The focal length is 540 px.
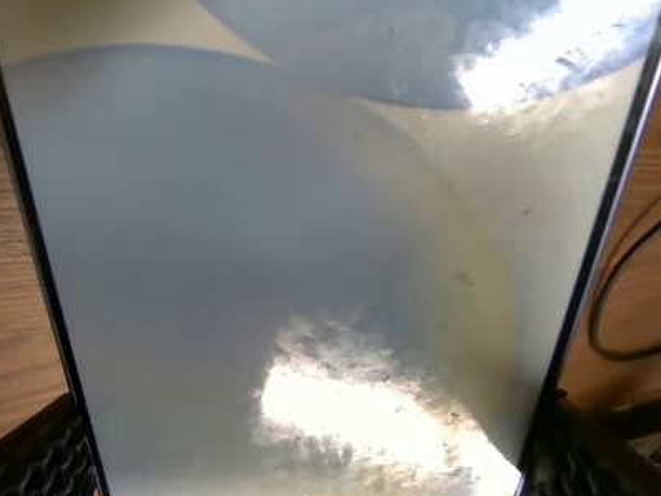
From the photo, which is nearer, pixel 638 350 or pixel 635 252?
pixel 635 252

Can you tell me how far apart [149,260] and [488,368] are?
0.052 m

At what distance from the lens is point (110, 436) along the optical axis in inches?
3.34

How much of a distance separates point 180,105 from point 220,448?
56 millimetres

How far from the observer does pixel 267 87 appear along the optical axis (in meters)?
0.060

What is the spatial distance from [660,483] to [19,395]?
0.233 metres

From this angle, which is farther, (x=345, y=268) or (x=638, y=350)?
(x=638, y=350)

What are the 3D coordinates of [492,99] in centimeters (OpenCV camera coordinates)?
(1.8, -1.7, 6.2)

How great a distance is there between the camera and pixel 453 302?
7.6 cm

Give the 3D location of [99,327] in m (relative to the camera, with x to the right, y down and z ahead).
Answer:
(-0.033, 0.011, 0.074)

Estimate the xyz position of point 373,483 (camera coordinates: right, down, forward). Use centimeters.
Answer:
(0.7, 4.0, 9.4)

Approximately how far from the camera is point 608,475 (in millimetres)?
70

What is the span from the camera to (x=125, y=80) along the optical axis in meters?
0.058

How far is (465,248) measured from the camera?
0.235 feet

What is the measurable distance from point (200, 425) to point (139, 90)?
0.053 metres

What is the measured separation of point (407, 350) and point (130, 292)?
4.0 cm

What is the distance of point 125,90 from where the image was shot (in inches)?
2.31

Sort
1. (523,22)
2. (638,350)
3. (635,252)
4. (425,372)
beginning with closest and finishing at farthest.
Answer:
(523,22) → (425,372) → (635,252) → (638,350)

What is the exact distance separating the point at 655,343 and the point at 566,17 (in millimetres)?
448

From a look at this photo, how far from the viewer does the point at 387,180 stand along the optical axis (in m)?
0.066

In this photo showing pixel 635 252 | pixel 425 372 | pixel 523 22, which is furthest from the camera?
pixel 635 252

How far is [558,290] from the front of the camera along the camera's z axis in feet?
0.250
